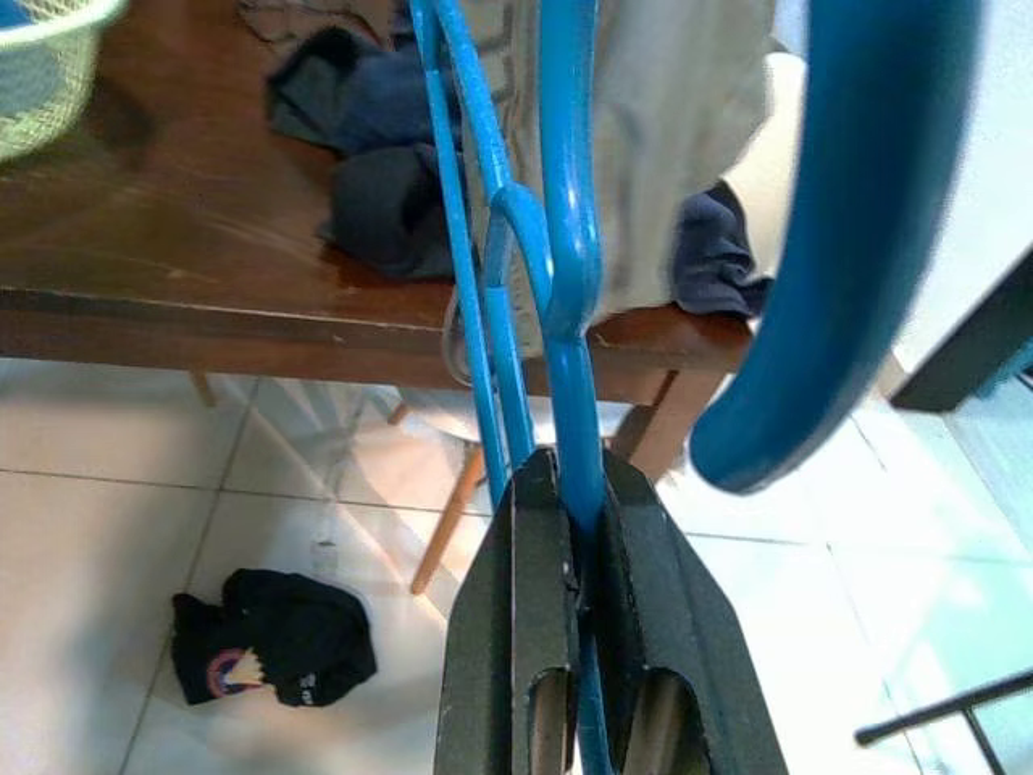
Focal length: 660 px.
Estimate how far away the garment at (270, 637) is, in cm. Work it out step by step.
True span ≈ 24.5 cm
Edges: (175, 636), (369, 639)
Span in pixels = √((369 - 175)² + (639 - 636)²) = 194 px
Depth = focal length × true span / span in pixels = 660 × 24.5 / 194 = 83.4 cm
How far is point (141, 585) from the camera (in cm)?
89.4
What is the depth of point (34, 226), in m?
0.389
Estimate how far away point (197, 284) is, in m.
0.385
